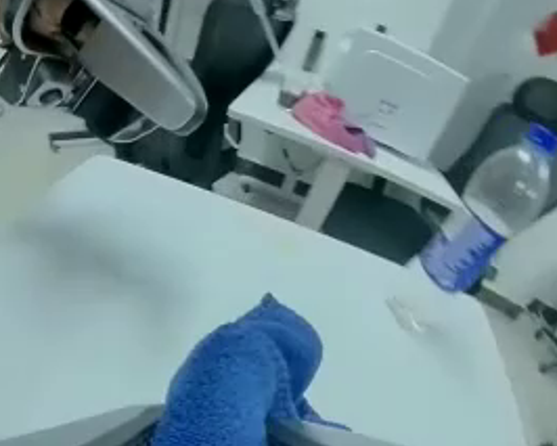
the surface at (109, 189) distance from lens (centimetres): 34
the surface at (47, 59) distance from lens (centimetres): 17
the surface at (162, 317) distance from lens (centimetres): 24
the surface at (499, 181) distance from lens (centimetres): 26
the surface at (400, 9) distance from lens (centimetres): 144
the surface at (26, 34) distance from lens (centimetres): 15
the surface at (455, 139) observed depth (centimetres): 124
